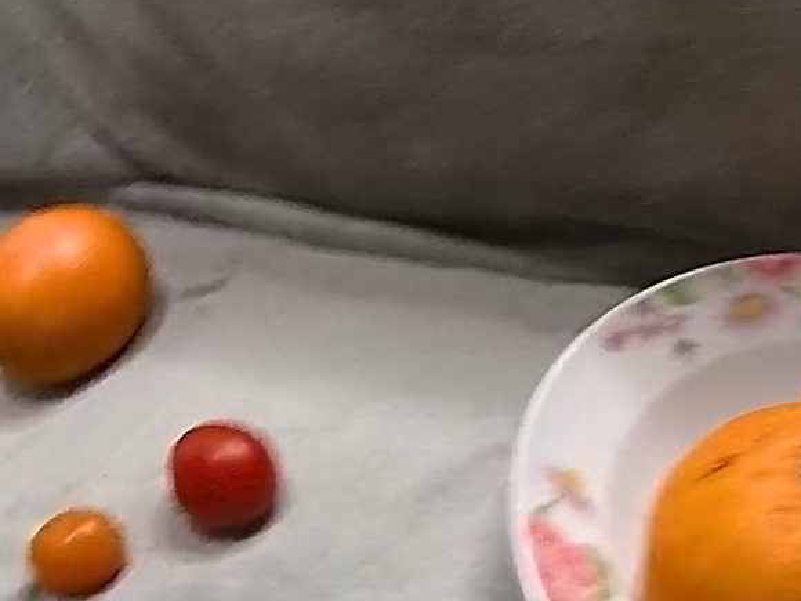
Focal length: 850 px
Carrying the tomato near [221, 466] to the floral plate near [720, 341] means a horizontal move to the right in the frame.
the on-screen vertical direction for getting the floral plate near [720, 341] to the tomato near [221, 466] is down
